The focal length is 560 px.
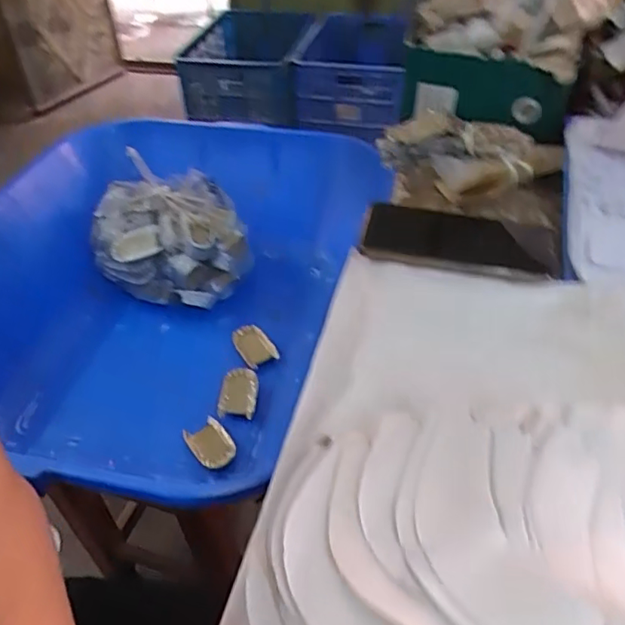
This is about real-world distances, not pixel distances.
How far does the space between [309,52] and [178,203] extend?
4.510 ft

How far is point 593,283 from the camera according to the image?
1.427 feet

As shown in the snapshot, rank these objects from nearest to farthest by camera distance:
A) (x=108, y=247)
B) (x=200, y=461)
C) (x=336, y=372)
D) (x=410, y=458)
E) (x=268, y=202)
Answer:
(x=410, y=458) → (x=336, y=372) → (x=200, y=461) → (x=108, y=247) → (x=268, y=202)

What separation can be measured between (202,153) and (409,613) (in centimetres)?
80.4

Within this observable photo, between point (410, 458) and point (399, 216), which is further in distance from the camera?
point (399, 216)

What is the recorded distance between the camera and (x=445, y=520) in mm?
245

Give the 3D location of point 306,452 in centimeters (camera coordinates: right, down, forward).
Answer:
(-0.3, 8.0, 31.9)

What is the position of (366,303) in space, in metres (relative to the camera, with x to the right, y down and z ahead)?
(0.043, -0.007, 0.438)

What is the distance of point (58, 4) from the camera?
2.29m

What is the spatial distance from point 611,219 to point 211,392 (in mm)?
472

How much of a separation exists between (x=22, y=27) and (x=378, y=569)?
8.109 feet

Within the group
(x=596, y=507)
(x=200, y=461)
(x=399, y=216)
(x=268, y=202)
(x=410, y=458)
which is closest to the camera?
(x=596, y=507)

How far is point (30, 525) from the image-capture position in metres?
0.28

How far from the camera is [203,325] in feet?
2.48

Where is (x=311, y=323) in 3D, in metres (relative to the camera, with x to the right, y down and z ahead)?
(-0.001, 0.014, 0.747)

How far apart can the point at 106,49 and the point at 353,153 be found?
2.12 m

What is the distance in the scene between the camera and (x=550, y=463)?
0.857 ft

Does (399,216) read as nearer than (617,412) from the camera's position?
No

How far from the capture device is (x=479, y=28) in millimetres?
627

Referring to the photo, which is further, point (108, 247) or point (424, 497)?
point (108, 247)

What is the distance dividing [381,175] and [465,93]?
18.4cm

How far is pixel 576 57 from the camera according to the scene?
595mm

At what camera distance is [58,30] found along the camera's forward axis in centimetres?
210.7
